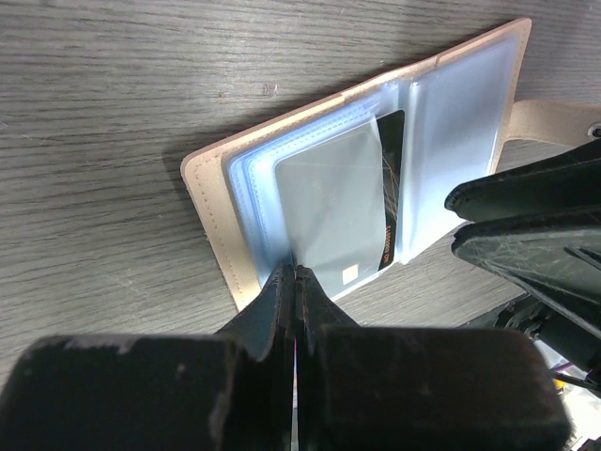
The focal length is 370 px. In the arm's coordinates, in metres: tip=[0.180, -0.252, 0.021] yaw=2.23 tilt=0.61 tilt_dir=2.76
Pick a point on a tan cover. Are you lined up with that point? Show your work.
Tan cover: pixel (203, 176)
Going straight down, the gripper lands at: (281, 259)
Gap right in the image ≈ -0.030 m
Gap up in the image ≈ 0.049 m
Image right, in the arm's axes = (cos(yaw), sin(yaw)) = (cos(2.23), sin(2.23)) = (-0.612, 0.790)
Image up, in the arm's axes = (-sin(yaw), cos(yaw)) = (-0.790, -0.612)
Move = gap right × image right + gap up × image up = -0.030 × (-0.612, 0.790) + 0.049 × (-0.790, -0.612) = (-0.020, -0.054) m
New position = tip + move = (0.180, -0.252) + (-0.020, -0.054) = (0.160, -0.306) m
Distance to move = √((-0.020)² + (-0.054)²) = 0.058 m
Lined up (within 0.02 m)? 0.058 ≥ 0.02, so no
